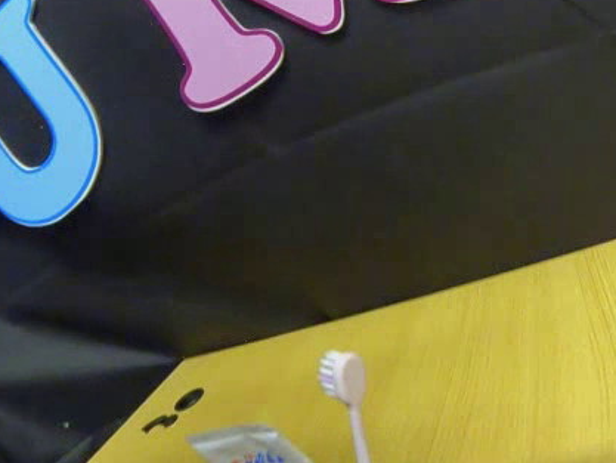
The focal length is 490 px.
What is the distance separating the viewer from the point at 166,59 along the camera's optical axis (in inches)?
16.80

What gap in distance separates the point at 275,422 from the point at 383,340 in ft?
0.503

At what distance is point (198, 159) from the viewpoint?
0.484 metres

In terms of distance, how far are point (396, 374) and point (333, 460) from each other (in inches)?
4.59

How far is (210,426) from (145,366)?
0.987 ft

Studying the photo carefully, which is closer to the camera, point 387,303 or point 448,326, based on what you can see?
point 448,326

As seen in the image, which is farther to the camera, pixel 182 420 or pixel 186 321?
pixel 186 321

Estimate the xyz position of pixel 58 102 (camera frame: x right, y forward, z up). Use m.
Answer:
(-0.285, 0.478, 0.176)

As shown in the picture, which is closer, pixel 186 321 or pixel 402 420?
pixel 402 420

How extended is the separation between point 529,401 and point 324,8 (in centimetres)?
39.1

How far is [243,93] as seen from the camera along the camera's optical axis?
430 millimetres

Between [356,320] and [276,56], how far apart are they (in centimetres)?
36.7

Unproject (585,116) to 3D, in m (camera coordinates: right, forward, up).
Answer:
(0.245, 0.364, 0.125)

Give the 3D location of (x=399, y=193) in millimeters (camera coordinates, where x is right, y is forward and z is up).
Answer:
(89, 457, 44)

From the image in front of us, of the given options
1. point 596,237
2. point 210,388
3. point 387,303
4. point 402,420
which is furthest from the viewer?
point 210,388

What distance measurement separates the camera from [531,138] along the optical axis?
1.281ft

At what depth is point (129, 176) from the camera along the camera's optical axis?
516mm

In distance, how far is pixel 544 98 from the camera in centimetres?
36.7

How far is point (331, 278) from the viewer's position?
544 mm

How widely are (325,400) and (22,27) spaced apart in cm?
58.5

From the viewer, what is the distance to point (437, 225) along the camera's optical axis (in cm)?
47.0

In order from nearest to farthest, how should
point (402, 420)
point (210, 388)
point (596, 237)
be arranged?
point (402, 420), point (596, 237), point (210, 388)

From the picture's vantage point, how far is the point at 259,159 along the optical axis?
1.540ft
